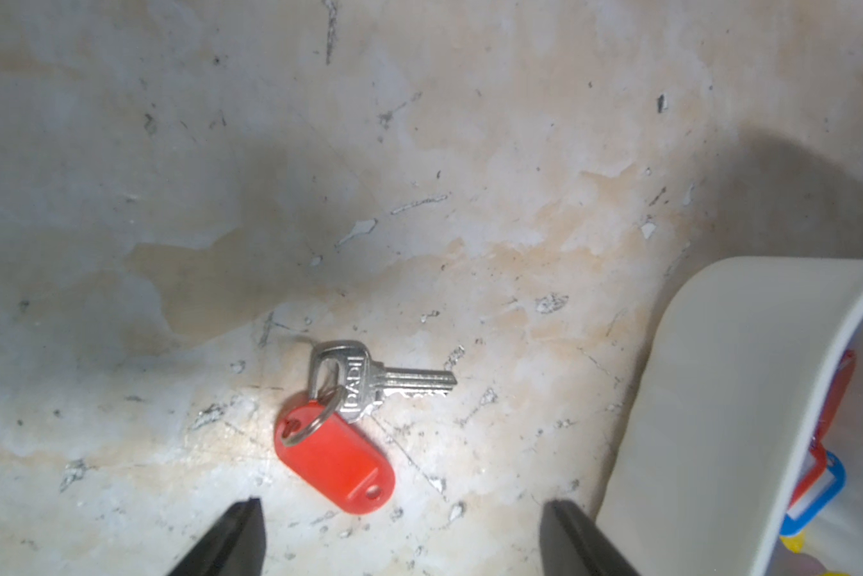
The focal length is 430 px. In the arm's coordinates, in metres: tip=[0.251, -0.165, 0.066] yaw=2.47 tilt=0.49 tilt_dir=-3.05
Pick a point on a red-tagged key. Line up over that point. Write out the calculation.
Red-tagged key: pixel (335, 458)
Where the gripper would land: (360, 414)
Gap right in the image ≈ -0.010 m
Gap up in the image ≈ -0.012 m
Image right, in the arm's axes = (cos(yaw), sin(yaw)) = (cos(2.47), sin(2.47)) = (-0.783, 0.622)
Image up, in the arm's axes = (-sin(yaw), cos(yaw)) = (-0.622, -0.783)
Move = gap right × image right + gap up × image up = -0.010 × (-0.783, 0.622) + (-0.012) × (-0.622, -0.783) = (0.015, 0.003) m
New position = tip + move = (0.251, -0.165) + (0.015, 0.003) = (0.266, -0.162) m
Length of the move = √(0.015² + 0.003²) = 0.015 m
Lined up before moving (within 0.02 m)? 0.015 < 0.02, so yes
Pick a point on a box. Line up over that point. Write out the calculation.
Box: pixel (714, 424)
Where the gripper would land: (360, 414)
Gap right in the image ≈ 0.113 m
Gap up in the image ≈ -0.005 m
Image right, in the arm's axes = (cos(yaw), sin(yaw)) = (cos(2.47), sin(2.47)) = (-0.783, 0.622)
Image up, in the arm's axes = (-sin(yaw), cos(yaw)) = (-0.622, -0.783)
Move = gap right × image right + gap up × image up = 0.113 × (-0.783, 0.622) + (-0.005) × (-0.622, -0.783) = (-0.085, 0.074) m
New position = tip + move = (0.251, -0.165) + (-0.085, 0.074) = (0.166, -0.091) m
Length of the move = √((-0.085)² + 0.074²) = 0.113 m
Lined up before moving (within 0.02 m)? 0.113 ≥ 0.02, so no
